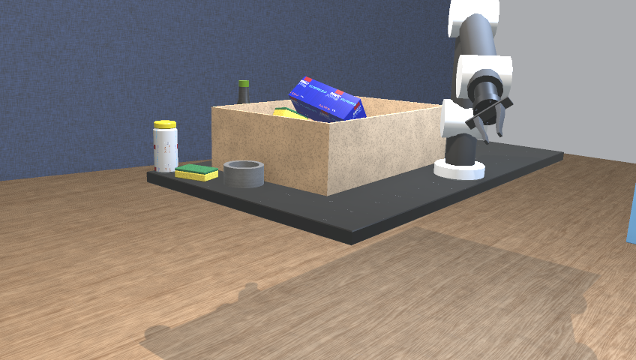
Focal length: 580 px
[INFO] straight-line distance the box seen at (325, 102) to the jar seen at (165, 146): 0.4 metres
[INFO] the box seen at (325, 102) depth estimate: 1.5 metres
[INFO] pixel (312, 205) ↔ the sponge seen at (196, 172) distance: 0.3 metres
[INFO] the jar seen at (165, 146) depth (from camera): 1.5 metres
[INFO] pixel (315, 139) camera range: 1.3 metres
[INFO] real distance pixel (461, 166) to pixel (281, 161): 0.5 metres
